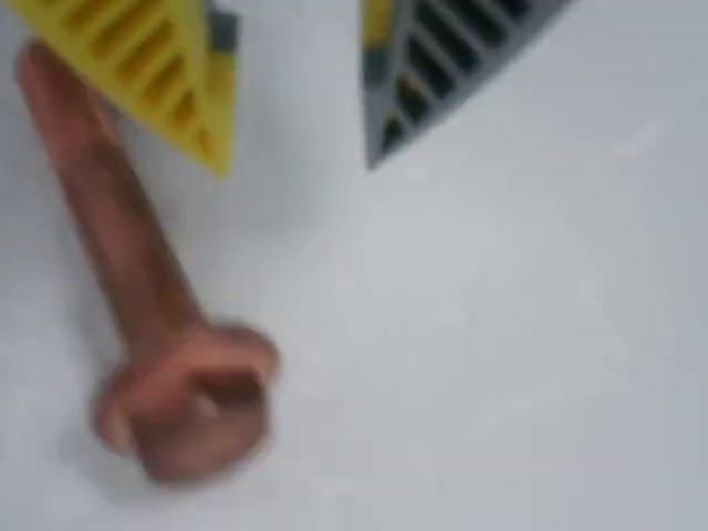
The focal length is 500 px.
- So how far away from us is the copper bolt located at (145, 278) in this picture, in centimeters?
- 11.0 cm
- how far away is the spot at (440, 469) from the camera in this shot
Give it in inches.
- 6.9 in
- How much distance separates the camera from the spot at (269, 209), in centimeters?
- 13.8 cm
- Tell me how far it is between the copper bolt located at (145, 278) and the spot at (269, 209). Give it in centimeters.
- 4.0 cm
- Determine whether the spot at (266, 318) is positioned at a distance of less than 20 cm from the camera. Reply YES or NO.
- YES
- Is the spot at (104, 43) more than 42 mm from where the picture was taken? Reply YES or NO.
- YES
